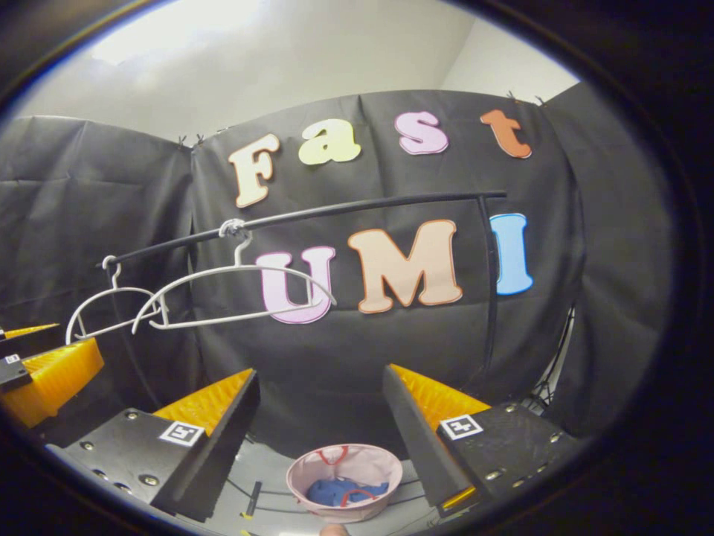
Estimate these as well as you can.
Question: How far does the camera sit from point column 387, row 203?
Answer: I'd estimate 15.3 in.

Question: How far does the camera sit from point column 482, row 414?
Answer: I'd estimate 3.0 in.

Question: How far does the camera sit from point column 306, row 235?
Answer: I'd estimate 33.5 in.

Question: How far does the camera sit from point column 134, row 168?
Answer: I'd estimate 25.2 in.

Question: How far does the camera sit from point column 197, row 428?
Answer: I'd estimate 2.3 in.

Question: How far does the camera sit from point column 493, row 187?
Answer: I'd estimate 27.4 in.

